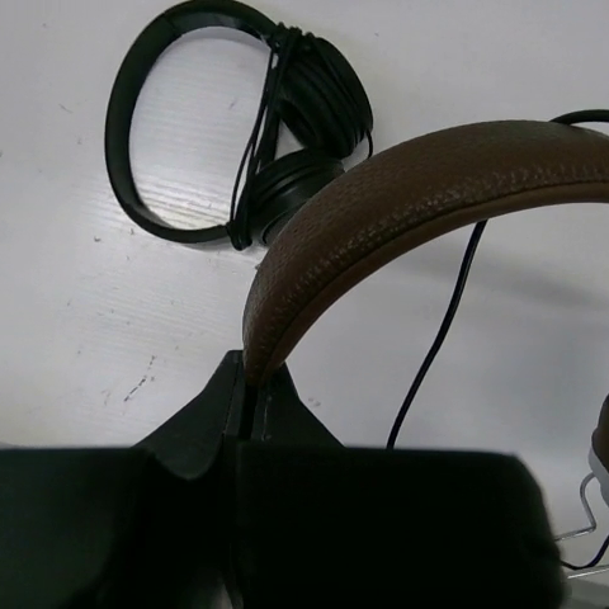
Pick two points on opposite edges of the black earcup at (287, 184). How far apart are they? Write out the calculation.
Real size ~ 5.6 cm
Edges: (250, 221), (321, 152)
Apparent size = sqrt((321 - 250)**2 + (221 - 152)**2) = 99 px
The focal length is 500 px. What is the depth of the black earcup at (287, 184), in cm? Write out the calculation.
Depth = focal length * real size / apparent size = 500 * 5.6 / 99 = 28.3 cm
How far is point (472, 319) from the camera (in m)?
0.340
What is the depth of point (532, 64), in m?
0.326
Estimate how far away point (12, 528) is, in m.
0.031
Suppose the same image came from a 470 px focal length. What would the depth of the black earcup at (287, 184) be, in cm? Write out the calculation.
Depth = focal length * real size / apparent size = 470 * 5.6 / 99 = 26.6 cm
